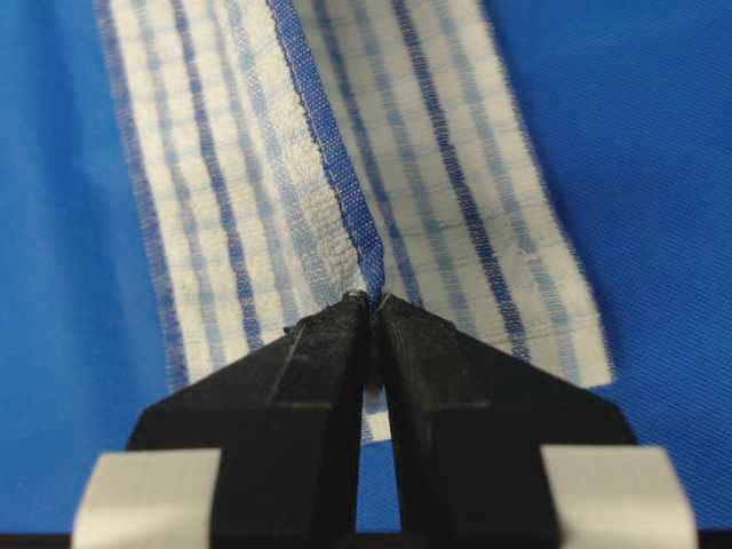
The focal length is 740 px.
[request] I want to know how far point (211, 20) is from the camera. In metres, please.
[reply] 0.268 metres
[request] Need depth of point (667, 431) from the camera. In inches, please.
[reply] 8.8 inches
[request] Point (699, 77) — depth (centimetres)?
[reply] 24.3 centimetres
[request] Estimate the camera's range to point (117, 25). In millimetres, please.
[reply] 272 millimetres
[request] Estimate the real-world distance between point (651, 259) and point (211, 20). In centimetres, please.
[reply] 17.3 centimetres
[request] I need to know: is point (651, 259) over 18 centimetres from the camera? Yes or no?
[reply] yes
